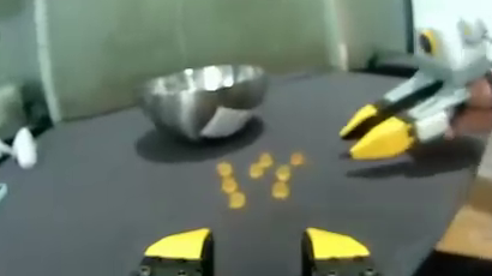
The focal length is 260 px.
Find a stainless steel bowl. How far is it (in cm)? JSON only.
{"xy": [201, 103], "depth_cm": 28.8}
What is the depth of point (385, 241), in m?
0.151
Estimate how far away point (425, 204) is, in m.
0.177
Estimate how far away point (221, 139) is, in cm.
37.0
